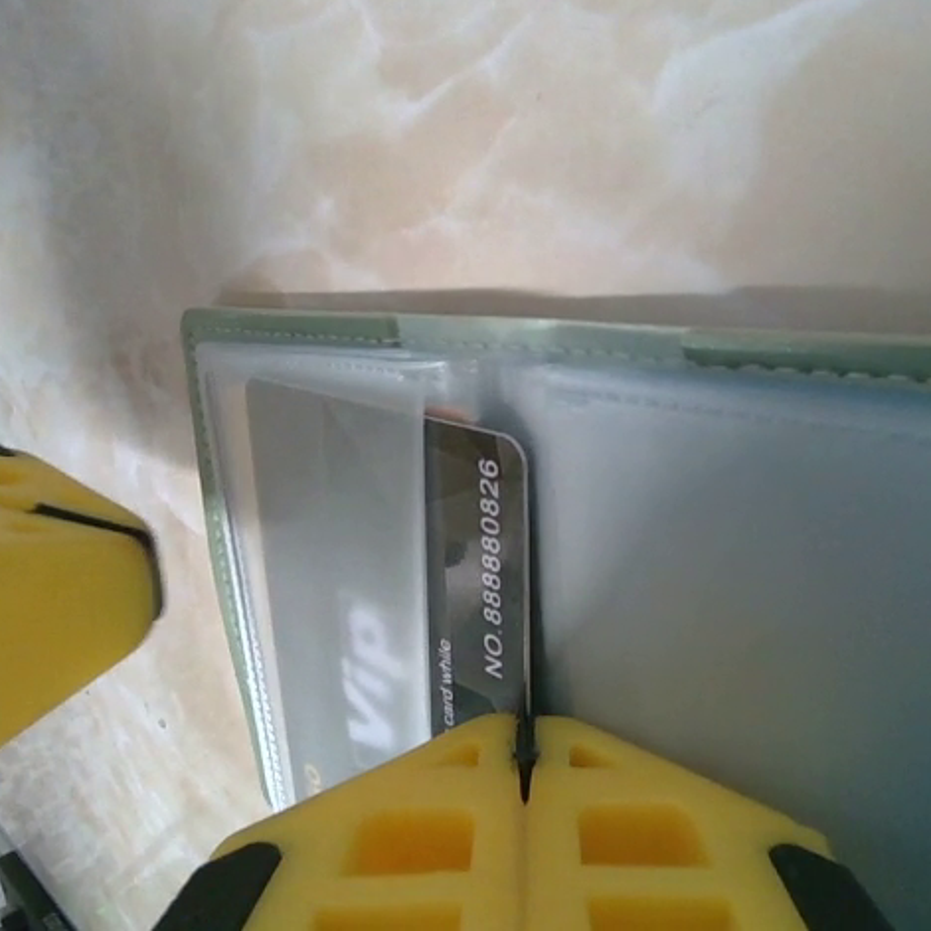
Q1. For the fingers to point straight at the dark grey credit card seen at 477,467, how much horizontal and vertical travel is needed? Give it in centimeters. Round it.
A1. 1 cm left, 3 cm up

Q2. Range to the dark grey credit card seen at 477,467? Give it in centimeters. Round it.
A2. 9 cm

